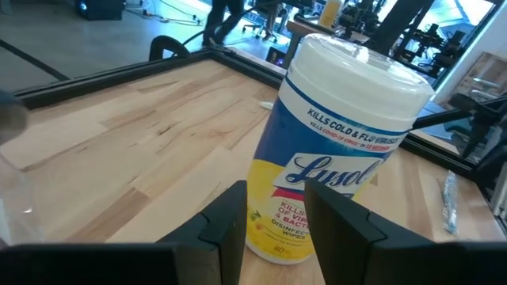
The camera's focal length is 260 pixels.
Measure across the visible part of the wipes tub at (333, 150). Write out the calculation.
Actual size ≈ 9.7 cm
Edge pixels: (266, 124), (367, 181)
Size in the image = √((367 − 266)² + (181 − 124)²) = 116 px
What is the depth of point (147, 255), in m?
0.034
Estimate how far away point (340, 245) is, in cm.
7.3
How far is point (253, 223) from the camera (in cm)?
25.5
